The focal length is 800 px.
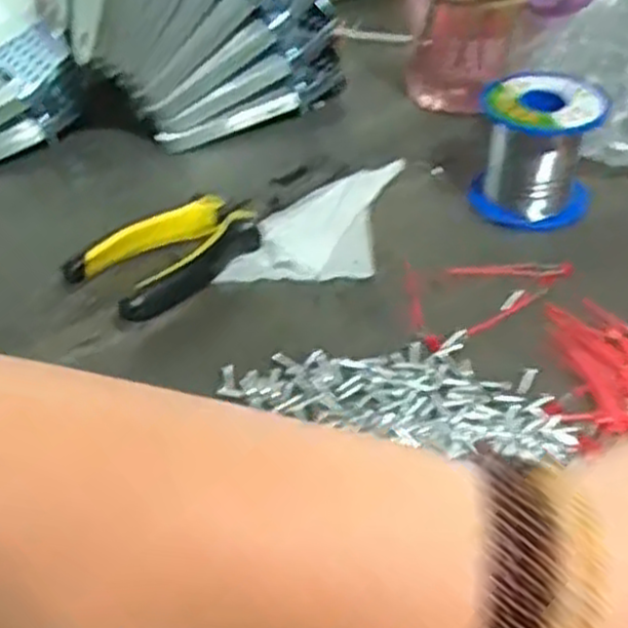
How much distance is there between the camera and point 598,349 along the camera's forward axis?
1.250ft

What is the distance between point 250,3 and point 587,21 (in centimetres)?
20.6

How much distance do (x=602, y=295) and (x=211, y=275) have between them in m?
0.201

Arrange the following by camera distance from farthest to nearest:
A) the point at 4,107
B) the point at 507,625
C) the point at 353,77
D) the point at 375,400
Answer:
the point at 353,77 → the point at 4,107 → the point at 375,400 → the point at 507,625

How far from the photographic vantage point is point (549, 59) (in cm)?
49.2

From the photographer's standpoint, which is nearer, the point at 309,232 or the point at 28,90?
the point at 309,232

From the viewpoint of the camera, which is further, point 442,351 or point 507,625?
point 442,351

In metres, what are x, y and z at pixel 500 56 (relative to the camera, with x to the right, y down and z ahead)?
(0.120, -0.167, 0.532)

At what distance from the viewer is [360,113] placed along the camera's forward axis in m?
0.588

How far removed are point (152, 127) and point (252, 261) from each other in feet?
0.500

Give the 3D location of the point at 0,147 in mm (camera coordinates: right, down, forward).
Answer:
(-210, -112, 521)

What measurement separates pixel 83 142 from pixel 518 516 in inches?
17.01

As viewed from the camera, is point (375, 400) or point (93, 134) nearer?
point (375, 400)

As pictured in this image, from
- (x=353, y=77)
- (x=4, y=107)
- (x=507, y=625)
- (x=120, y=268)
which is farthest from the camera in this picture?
(x=353, y=77)

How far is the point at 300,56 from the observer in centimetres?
54.7

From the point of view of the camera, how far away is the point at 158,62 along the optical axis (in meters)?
0.513

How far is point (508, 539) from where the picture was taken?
203mm

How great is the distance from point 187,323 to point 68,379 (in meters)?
0.188

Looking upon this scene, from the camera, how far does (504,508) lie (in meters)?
0.208

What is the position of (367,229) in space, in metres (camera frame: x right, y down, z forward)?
(0.030, -0.048, 0.455)

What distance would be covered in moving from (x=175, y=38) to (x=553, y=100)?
0.771 feet

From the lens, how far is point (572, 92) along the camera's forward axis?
45.7 cm

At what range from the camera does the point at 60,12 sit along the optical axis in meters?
0.531
